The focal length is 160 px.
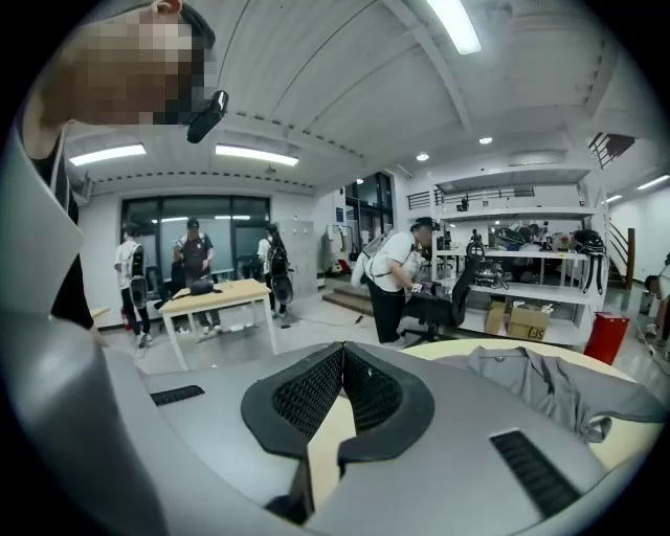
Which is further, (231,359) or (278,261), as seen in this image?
(278,261)

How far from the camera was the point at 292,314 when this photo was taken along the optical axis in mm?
2589

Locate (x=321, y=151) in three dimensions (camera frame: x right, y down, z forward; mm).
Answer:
(-283, -1760, 2109)

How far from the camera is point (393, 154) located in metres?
2.257

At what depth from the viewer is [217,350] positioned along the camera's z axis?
4.922 feet

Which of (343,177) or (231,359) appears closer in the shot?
(231,359)

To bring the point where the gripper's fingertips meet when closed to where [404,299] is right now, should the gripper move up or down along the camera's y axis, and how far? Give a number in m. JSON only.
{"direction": "down", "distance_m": 0.298}

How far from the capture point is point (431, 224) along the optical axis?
54.53 inches

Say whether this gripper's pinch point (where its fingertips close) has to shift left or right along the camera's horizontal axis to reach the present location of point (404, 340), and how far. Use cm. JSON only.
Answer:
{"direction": "right", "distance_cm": 73.3}

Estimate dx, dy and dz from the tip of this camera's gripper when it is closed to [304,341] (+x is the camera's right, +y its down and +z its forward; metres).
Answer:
(-0.432, 0.860, 1.681)

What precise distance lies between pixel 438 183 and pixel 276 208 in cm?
335.5

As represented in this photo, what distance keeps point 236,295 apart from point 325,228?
341.2 centimetres

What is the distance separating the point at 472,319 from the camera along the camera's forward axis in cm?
151.5

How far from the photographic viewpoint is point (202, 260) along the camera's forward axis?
160.8 cm

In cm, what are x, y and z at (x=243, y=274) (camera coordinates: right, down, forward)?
(-223.9, 19.6, 333.0)

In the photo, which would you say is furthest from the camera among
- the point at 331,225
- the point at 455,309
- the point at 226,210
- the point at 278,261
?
the point at 331,225

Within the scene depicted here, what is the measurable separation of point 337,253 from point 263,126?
334.2 centimetres

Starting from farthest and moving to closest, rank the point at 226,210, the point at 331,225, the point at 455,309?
1. the point at 331,225
2. the point at 226,210
3. the point at 455,309

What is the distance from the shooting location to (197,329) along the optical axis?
5.983ft

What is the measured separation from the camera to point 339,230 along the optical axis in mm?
4408

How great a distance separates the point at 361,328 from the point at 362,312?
474 mm

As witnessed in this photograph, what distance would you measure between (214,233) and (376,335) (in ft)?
12.390

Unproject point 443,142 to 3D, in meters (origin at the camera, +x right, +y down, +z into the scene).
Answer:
(1.460, -1.755, 1.676)

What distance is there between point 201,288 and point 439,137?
344.9cm

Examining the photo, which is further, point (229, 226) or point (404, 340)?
point (229, 226)

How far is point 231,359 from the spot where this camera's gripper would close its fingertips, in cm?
198.6

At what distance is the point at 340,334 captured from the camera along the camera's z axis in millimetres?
1939
